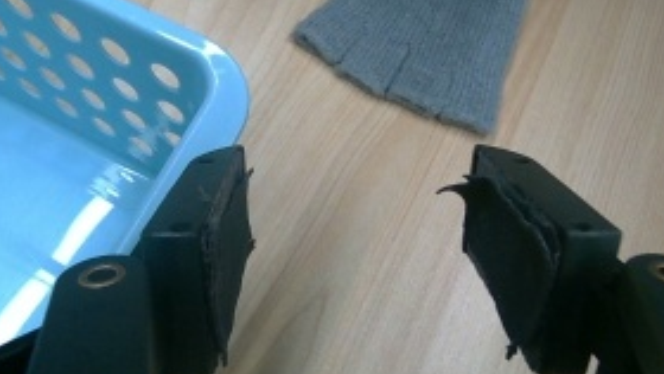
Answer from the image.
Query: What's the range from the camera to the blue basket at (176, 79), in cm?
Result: 13.1 centimeters.
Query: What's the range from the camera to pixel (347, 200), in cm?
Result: 20.2 centimeters.
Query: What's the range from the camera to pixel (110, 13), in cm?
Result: 12.2 centimeters.
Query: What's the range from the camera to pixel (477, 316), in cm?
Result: 19.1 centimeters.
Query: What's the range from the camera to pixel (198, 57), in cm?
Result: 12.0 centimeters.
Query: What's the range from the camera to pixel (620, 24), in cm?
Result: 26.6 centimeters.
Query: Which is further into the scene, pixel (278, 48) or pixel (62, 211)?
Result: Pixel (278, 48).
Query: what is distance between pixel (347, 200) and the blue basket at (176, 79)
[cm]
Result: 9.1 centimeters.
